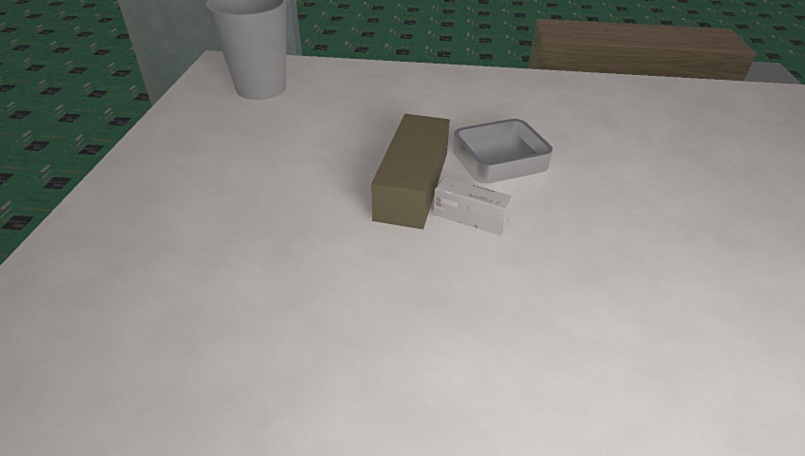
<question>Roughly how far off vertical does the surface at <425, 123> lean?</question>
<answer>roughly 90 deg</answer>
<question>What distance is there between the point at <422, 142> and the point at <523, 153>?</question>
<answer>roughly 4.6in</answer>
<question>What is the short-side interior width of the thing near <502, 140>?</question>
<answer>roughly 2.4in</answer>
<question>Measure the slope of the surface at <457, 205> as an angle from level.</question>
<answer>roughly 90 deg</answer>
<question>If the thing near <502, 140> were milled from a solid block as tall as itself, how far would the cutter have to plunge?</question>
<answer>roughly 0.6in</answer>
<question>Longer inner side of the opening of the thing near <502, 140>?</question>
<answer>roughly 2.9in</answer>
